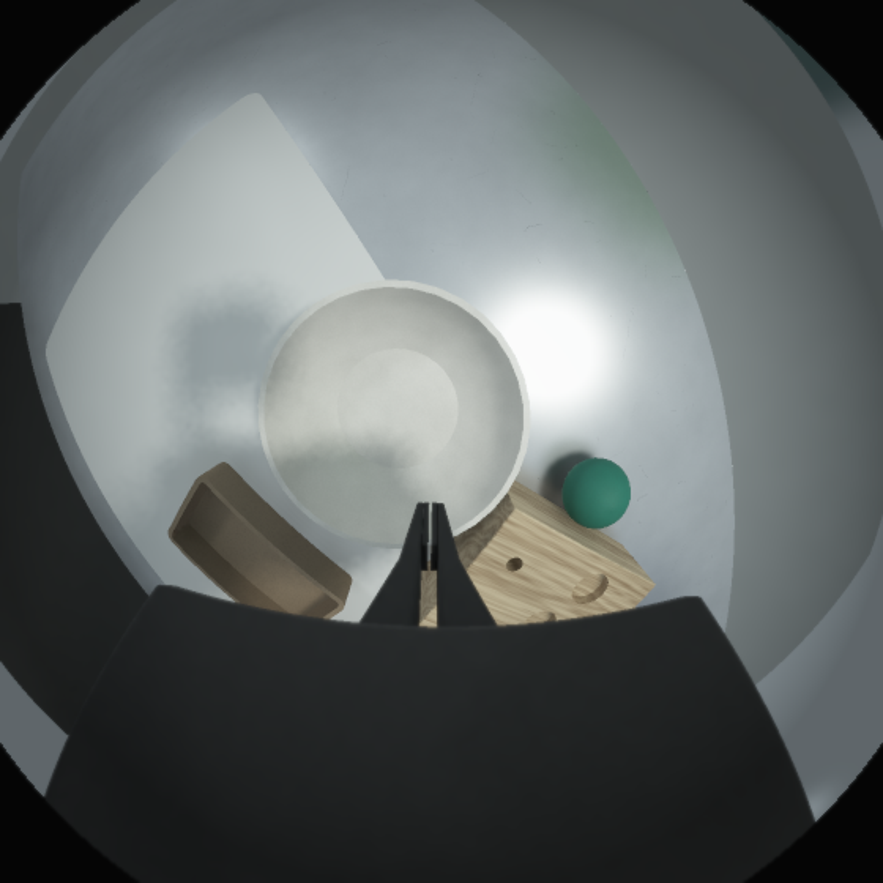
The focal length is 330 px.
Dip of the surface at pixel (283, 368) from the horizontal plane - 70°
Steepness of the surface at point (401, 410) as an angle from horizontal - 0°
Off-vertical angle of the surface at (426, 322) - 38°
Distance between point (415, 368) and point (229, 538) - 0.17 m
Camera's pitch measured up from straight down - 16°
